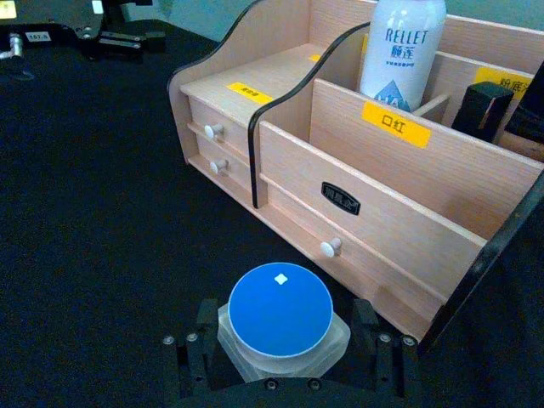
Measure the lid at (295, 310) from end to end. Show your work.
Actual size ~ 5.2 cm
Endpoints: (229, 310), (332, 310)
Size in the image = 332 - 229 = 103 px
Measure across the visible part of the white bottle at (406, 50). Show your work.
Actual size ~ 4.2 cm
Endpoints: (369, 40), (434, 58)
Size in the image = sqrt((434 - 369)**2 + (58 - 40)**2) = 67 px
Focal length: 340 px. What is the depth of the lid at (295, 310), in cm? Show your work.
Distance = focal length * actual size / size in the image = 340 * 5.2 / 103 = 17.2 cm
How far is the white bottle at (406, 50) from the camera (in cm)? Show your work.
Distance = focal length * actual size / size in the image = 340 * 4.2 / 67 = 21.3 cm
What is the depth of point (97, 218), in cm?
30.3
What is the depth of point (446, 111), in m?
0.25
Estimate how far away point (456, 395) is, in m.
0.19
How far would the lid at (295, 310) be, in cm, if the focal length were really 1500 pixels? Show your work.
Distance = focal length * actual size / size in the image = 1500 * 5.2 / 103 = 75.7 cm
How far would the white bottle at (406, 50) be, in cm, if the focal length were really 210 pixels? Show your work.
Distance = focal length * actual size / size in the image = 210 * 4.2 / 67 = 13.2 cm
